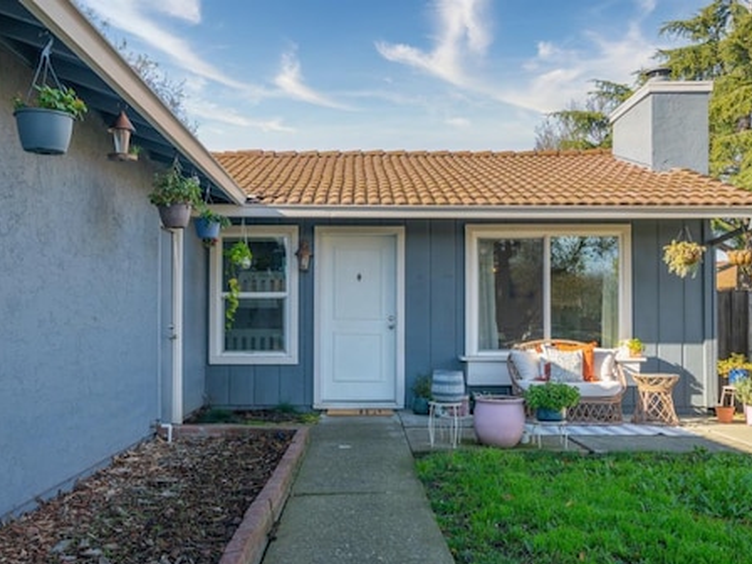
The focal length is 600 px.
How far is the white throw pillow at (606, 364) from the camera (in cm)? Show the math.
Edges: (605, 348), (605, 381)
Actual size ≈ 38.5 cm
Apparent size = 381 − 348 = 33 px
Distance = focal length × actual size / apparent size = 600 × 38.5 / 33 = 700.0 cm
